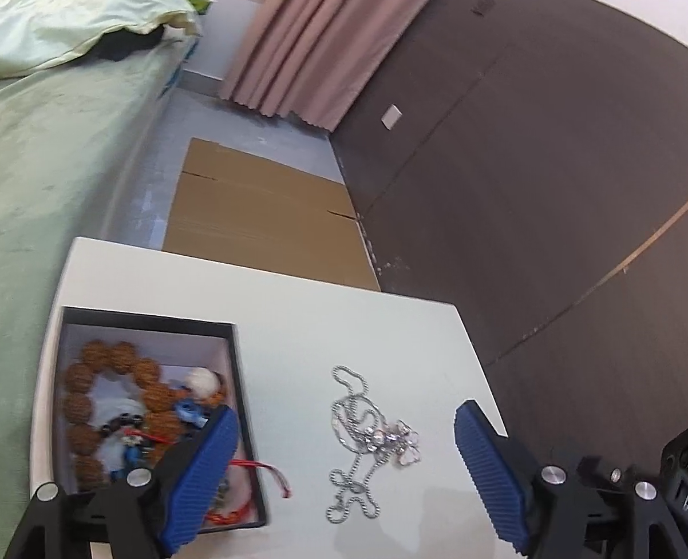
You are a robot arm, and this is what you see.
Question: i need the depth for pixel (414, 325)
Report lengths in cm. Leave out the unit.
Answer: 40.1

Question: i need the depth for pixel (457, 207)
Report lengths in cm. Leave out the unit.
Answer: 97.6

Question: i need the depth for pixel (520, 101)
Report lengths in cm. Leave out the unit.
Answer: 82.3

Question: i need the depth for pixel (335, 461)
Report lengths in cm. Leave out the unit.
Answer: 24.4

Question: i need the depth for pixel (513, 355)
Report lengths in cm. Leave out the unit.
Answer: 73.5

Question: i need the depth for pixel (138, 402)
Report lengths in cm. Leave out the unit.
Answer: 17.6

